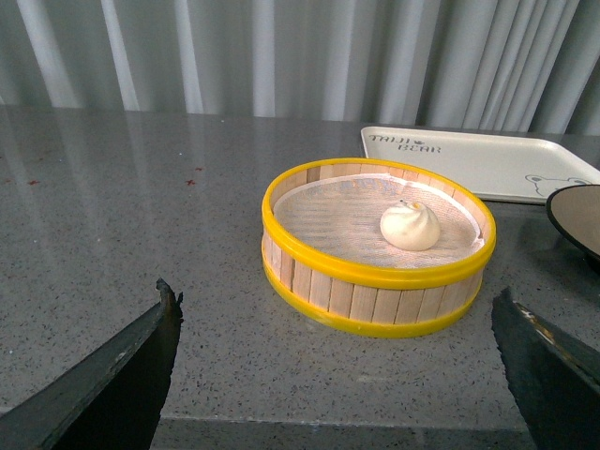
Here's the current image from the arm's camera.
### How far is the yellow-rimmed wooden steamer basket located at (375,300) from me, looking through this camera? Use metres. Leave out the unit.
0.279

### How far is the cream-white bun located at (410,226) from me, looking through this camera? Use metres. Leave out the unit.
0.347

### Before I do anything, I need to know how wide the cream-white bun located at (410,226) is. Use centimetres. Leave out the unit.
5.7

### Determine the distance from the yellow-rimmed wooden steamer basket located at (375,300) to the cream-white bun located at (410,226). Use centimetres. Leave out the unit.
9.9

